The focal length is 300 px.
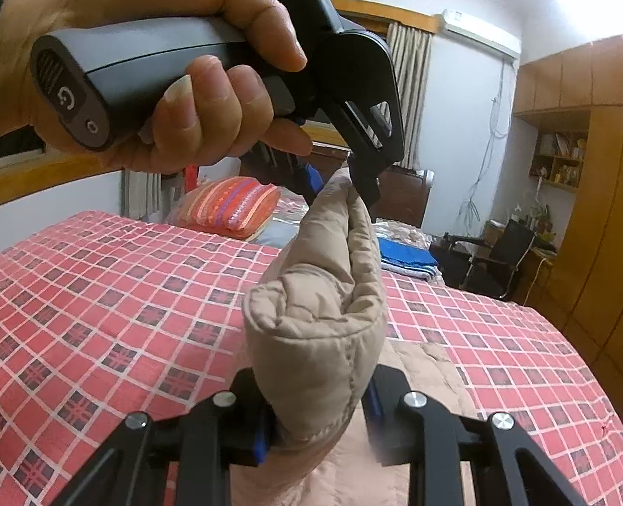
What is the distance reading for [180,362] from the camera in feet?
1.066

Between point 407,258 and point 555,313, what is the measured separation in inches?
42.06

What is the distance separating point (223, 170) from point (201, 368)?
2.850m

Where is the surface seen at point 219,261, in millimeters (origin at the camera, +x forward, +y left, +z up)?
(616, 200, -17)

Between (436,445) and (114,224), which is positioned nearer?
(436,445)

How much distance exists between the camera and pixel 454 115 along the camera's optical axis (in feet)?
7.723

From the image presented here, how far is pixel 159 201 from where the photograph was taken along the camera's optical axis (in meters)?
2.068

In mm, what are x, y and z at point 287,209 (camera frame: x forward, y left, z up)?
(2251, 185, 336)

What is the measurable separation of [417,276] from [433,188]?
1512 millimetres

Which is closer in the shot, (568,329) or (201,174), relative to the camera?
(568,329)

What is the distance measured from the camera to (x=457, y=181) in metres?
2.561

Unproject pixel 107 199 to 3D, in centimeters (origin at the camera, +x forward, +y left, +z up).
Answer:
(163.1, 138.7, 39.0)

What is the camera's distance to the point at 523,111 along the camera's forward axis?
6.549ft

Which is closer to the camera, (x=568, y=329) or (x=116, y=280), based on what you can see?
(x=116, y=280)

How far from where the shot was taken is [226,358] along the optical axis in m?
0.351

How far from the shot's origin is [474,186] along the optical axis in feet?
8.360

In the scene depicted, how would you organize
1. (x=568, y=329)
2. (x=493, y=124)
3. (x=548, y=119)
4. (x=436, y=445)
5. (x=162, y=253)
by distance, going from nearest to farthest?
(x=436, y=445) < (x=162, y=253) < (x=568, y=329) < (x=548, y=119) < (x=493, y=124)

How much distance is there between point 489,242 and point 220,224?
2334 millimetres

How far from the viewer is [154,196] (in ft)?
6.551

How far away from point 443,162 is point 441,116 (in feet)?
1.486

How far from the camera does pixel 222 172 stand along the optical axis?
2.889 m

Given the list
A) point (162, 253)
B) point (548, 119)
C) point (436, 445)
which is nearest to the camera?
point (436, 445)

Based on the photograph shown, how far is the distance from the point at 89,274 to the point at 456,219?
9.653 feet
